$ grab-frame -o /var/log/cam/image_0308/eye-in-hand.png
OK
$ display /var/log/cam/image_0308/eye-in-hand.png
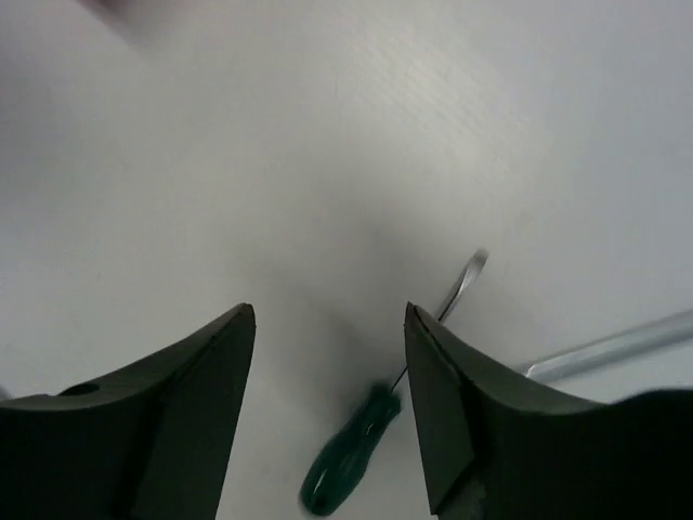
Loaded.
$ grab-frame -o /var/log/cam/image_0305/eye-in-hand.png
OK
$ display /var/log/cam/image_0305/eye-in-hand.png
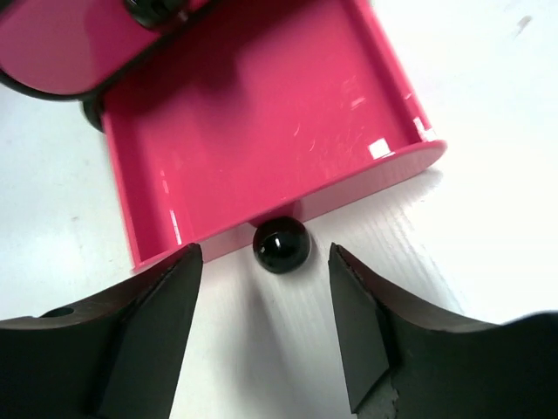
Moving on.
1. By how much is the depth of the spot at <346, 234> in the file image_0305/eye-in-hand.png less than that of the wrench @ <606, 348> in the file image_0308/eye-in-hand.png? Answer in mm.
59 mm.
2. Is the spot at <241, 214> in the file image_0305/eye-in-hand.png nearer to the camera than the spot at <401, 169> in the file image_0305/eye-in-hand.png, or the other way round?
The spot at <401, 169> in the file image_0305/eye-in-hand.png.
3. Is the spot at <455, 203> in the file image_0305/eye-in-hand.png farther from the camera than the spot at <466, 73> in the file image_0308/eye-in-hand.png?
Nope.
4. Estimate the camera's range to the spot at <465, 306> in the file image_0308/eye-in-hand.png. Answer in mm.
254 mm.
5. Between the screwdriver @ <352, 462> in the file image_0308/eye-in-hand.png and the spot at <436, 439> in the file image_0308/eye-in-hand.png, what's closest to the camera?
The spot at <436, 439> in the file image_0308/eye-in-hand.png.
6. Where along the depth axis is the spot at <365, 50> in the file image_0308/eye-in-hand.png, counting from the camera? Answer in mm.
237 mm.
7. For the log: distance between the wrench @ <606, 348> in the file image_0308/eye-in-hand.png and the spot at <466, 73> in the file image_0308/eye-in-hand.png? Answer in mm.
177 mm.
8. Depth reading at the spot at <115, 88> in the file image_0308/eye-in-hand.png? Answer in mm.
266 mm.
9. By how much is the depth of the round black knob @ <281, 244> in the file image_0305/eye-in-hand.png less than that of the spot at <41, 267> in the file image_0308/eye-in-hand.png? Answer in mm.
132 mm.
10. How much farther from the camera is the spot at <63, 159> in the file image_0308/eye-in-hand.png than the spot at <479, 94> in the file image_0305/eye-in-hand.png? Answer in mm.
109 mm.
